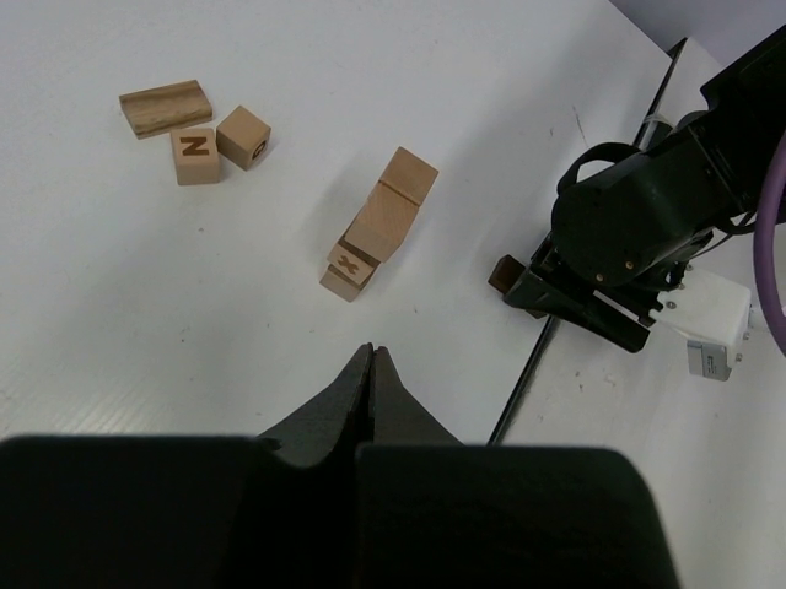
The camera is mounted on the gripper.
The plain tan wooden cube at pixel column 381, row 226 less wide than 1 centimetre? (Y/N)
N

Do you know how wide the light-tan wood block at pixel column 194, row 150 is, in cm?
2.9

Between the light-tan wood block at pixel column 194, row 150 and the plain tan wooden cube at pixel column 381, row 226, what's closest to the camera?
plain tan wooden cube

